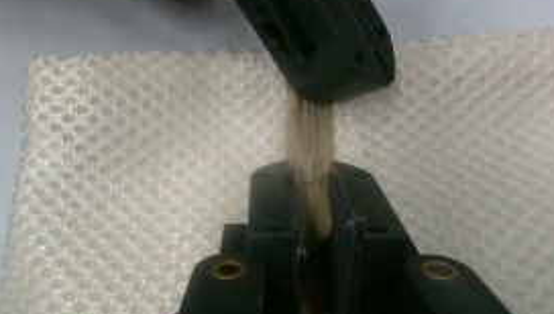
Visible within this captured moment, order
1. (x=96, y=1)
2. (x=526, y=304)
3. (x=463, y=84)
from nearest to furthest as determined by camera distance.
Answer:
(x=526, y=304)
(x=463, y=84)
(x=96, y=1)

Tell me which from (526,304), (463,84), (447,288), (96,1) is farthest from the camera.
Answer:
(96,1)

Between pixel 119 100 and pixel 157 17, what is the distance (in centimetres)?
3.6

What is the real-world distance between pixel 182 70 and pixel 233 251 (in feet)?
0.227

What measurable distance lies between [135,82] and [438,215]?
0.295 feet

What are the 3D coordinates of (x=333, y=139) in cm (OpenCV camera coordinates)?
(1.4, -0.4, 10.8)

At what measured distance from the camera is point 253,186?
8.7cm

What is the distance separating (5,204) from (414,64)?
12.2 cm

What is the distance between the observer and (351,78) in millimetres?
108

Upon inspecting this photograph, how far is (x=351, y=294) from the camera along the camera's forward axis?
0.237ft

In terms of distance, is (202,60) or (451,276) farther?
(202,60)

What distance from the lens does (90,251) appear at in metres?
0.109

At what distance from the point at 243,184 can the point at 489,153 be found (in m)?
0.065

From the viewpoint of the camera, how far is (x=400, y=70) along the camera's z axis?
0.127 m

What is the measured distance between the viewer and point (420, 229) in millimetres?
109

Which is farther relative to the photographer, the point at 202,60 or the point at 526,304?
the point at 202,60

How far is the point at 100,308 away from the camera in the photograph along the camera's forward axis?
103mm

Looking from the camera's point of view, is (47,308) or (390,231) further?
(47,308)

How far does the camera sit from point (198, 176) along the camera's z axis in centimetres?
11.7

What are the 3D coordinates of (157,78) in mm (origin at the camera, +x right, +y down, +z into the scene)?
(-34, -22, 127)

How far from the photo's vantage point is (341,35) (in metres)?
0.101

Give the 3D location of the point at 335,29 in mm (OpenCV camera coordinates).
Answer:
(13, -28, 100)

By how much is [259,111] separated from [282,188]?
4.2 cm
